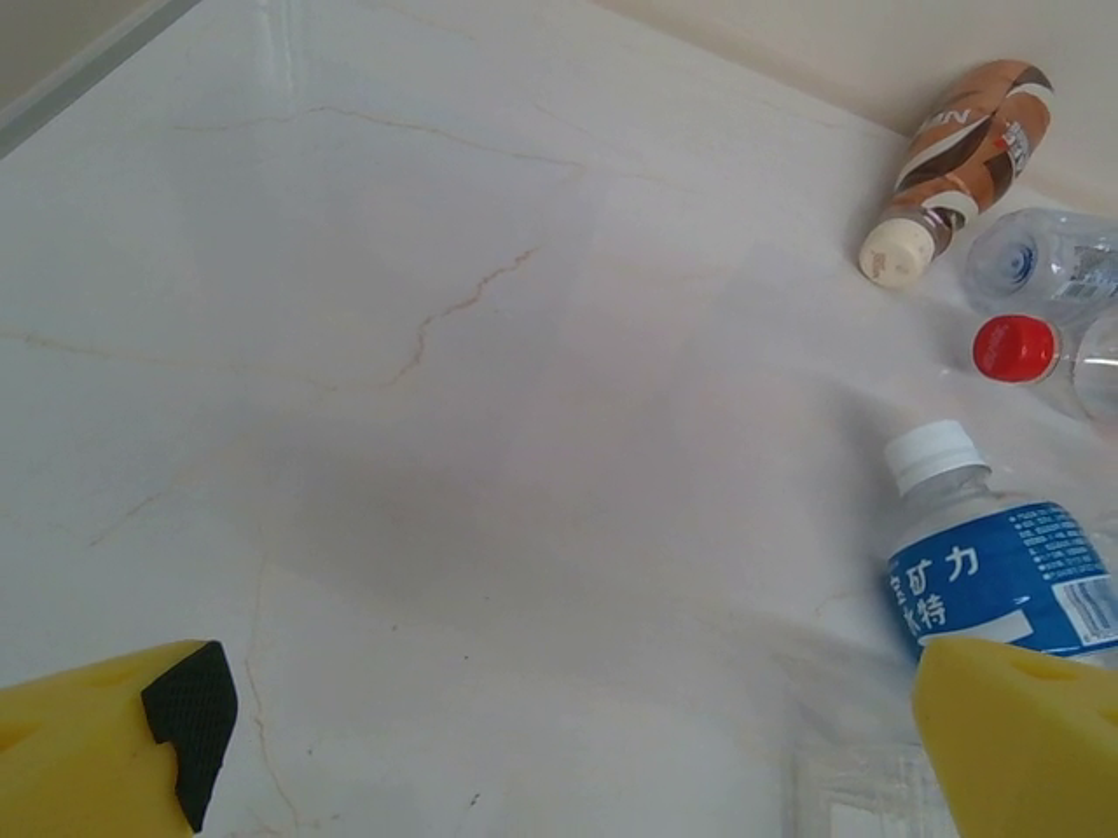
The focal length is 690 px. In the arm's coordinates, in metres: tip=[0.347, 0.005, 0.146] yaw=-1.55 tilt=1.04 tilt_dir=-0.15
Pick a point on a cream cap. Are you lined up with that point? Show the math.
Cream cap: at (898, 254)
Going straight down, the gripper lands at: (455, 768)
Error right in the picture ~ 0.197 m
Error up in the picture ~ 0.226 m
Picture right, in the arm's axes = (cos(yaw), sin(yaw)) = (cos(-1.55), sin(-1.55)) = (0.021, -1.000)
Picture up, in the arm's axes = (-sin(yaw), cos(yaw)) = (1.000, 0.021)
Move = error right * picture right + error up * picture up = 0.197 * (0.021, -1.000) + 0.226 * (1.000, 0.021) = (0.230, -0.192) m
Target = tip + move = (0.347, 0.005) + (0.230, -0.192) = (0.577, -0.187) m
Distance to move = sqrt(0.230**2 + (-0.192)**2) = 0.300 m
Lined up (within 0.02 m)? 0.300 >= 0.02, so no
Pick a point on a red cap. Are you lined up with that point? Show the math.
Red cap: at (1022, 350)
Going straight down, the gripper lands at: (455, 768)
Error right in the picture ~ 0.227 m
Error up in the picture ~ 0.161 m
Picture right, in the arm's axes = (cos(yaw), sin(yaw)) = (cos(-1.55), sin(-1.55)) = (0.021, -1.000)
Picture up, in the arm's axes = (-sin(yaw), cos(yaw)) = (1.000, 0.021)
Move = error right * picture right + error up * picture up = 0.227 * (0.021, -1.000) + 0.161 * (1.000, 0.021) = (0.166, -0.224) m
Target = tip + move = (0.347, 0.005) + (0.166, -0.224) = (0.513, -0.219) m
Distance to move = sqrt(0.166**2 + (-0.224)**2) = 0.279 m
Lined up (within 0.02 m)? 0.279 >= 0.02, so no
